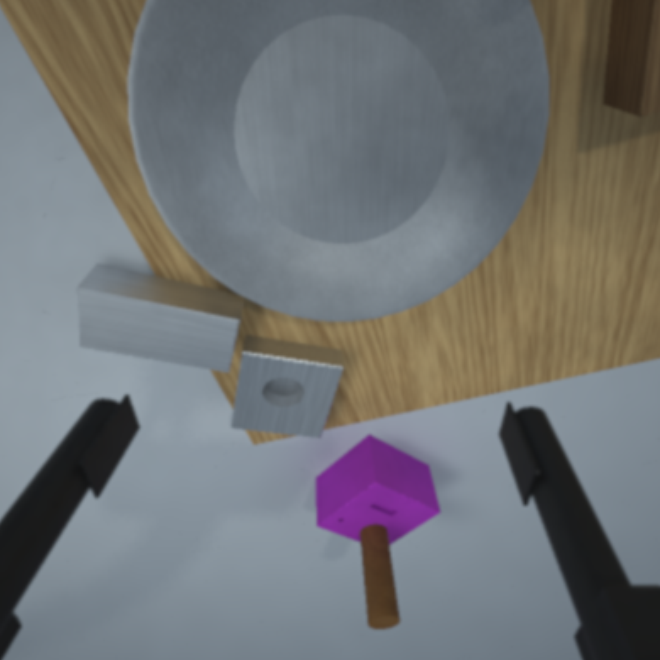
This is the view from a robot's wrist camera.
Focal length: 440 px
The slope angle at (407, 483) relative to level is 90 degrees.
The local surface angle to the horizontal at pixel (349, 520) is 0 degrees.
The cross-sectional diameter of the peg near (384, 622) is 0.022 metres.
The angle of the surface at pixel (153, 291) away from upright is 0 degrees.
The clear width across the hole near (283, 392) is 0.027 metres.
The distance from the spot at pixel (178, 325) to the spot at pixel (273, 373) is 0.064 metres.
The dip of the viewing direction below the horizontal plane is 53 degrees.
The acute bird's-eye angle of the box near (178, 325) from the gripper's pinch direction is 17 degrees.
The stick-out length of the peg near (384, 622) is 0.063 metres.
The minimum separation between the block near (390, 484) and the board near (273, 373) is 0.042 metres.
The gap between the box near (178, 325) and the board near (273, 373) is 0.005 metres.
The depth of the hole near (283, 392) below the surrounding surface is 0.010 metres.
